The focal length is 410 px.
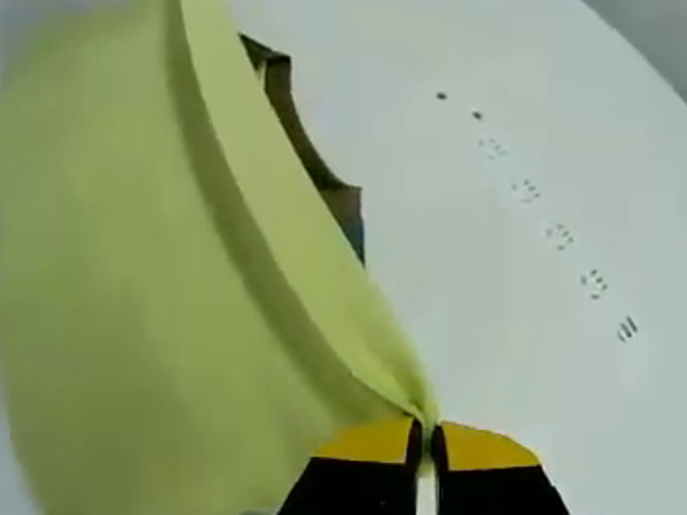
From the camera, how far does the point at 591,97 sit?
0.380 m

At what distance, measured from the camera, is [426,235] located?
0.230 meters

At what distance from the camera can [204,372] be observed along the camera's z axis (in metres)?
0.157

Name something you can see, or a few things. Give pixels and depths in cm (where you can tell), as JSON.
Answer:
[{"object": "white table", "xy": [591, 78], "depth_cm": 40.7}, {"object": "garment", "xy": [146, 310], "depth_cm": 16.3}, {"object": "brown template", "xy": [297, 126]}]

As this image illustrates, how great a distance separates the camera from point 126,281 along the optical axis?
0.167 metres

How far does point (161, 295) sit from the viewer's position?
168 millimetres

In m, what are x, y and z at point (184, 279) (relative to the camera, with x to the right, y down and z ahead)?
(-0.071, 0.010, 0.173)

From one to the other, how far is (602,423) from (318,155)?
9.16 inches

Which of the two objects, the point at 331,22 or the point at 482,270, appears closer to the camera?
the point at 482,270

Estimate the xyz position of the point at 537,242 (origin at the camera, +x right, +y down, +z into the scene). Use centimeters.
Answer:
(12.7, -0.9, 24.8)

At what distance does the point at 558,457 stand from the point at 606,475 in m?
0.041

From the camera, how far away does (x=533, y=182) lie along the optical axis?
0.276 metres

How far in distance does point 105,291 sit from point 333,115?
177 mm

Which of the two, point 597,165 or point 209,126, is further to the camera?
point 597,165

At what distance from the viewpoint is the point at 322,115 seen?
25.7 cm

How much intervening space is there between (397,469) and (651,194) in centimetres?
39.3

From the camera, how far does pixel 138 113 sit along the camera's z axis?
207mm
